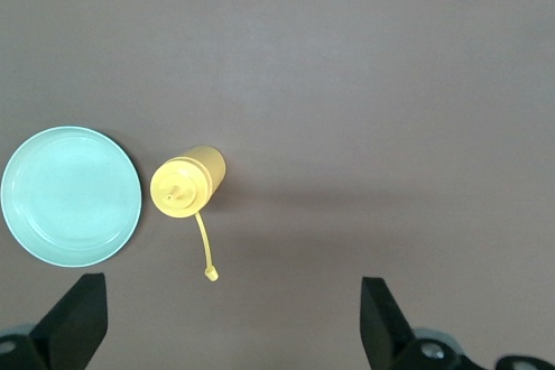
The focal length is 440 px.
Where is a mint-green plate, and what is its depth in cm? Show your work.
Position in the image: (70, 195)
Opposite edges: (0, 196), (140, 196)
Span in pixels = 140 - 0 = 140 px
True span ≈ 19.5 cm
Distance = focal length * true span / span in pixels = 440 * 19.5 / 140 = 61.3 cm
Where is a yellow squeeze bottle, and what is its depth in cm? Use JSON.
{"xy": [185, 183], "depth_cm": 44.8}
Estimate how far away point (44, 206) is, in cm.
61.8
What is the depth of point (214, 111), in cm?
61.5
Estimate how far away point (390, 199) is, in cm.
61.6
